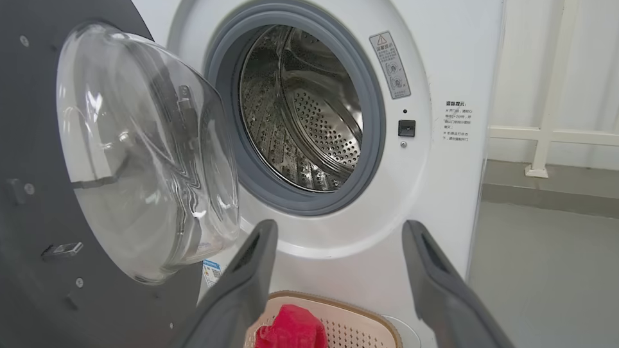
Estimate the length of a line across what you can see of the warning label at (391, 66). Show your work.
Actual size ~ 8.1 cm
Edges: (379, 34), (403, 96)
Apparent size = sqrt((403 - 379)**2 + (96 - 34)**2) = 66 px
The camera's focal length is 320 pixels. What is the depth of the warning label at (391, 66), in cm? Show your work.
Depth = focal length * actual size / apparent size = 320 * 8.1 / 66 = 39.3 cm
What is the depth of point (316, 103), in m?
0.877
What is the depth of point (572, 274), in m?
0.810
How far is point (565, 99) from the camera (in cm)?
111.2
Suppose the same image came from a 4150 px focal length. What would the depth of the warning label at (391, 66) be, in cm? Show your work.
Depth = focal length * actual size / apparent size = 4150 * 8.1 / 66 = 509.3 cm
